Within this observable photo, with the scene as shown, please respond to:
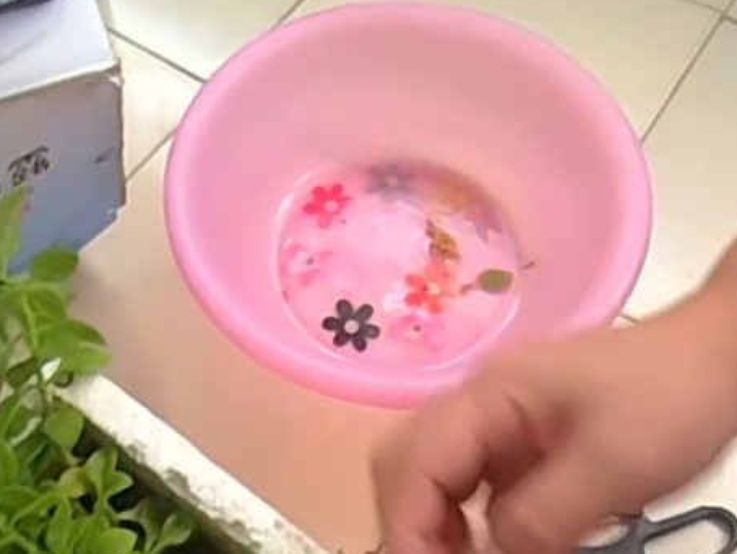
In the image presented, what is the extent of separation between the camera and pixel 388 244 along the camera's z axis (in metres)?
0.663

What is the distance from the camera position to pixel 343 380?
50.1 cm

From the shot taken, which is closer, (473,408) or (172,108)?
(473,408)

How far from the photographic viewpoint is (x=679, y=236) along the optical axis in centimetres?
86.8

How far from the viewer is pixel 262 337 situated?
51.0 centimetres

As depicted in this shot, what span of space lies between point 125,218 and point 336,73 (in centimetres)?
18.4

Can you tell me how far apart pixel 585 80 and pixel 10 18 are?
14.45 inches

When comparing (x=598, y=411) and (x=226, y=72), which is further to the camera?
(x=226, y=72)

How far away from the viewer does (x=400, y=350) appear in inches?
24.42

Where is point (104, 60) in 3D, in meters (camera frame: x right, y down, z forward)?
(-0.123, -0.101, 0.417)

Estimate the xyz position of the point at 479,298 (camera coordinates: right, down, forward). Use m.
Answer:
(0.074, 0.014, 0.637)

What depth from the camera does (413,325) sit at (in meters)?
0.631

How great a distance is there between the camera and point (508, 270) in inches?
25.37

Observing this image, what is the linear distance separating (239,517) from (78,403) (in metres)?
0.081

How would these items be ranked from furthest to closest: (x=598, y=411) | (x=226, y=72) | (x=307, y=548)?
1. (x=226, y=72)
2. (x=307, y=548)
3. (x=598, y=411)

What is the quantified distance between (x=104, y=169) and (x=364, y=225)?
0.684 feet

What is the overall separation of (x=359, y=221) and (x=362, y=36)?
13.3cm

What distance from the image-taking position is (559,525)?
27.5 centimetres

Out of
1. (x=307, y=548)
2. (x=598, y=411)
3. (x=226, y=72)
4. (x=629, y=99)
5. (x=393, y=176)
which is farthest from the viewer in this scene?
(x=629, y=99)

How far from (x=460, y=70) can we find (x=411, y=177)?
3.58 inches

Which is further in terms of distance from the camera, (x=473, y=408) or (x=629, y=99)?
(x=629, y=99)

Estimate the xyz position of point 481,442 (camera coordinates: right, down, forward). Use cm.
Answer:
(3.4, 5.0, 29.0)

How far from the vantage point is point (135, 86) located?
2.349 ft
